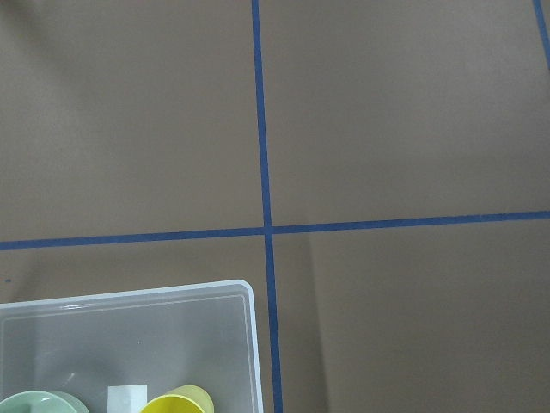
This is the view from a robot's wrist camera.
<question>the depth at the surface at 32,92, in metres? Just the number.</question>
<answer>0.532</answer>
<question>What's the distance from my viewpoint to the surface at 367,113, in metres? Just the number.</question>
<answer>0.526</answer>
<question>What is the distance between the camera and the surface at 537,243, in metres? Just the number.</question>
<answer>0.495</answer>
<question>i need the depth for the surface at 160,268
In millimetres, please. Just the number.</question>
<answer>489</answer>
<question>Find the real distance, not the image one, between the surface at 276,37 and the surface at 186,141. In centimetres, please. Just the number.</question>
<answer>19.0</answer>
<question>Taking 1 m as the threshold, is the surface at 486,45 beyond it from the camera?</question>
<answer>no</answer>
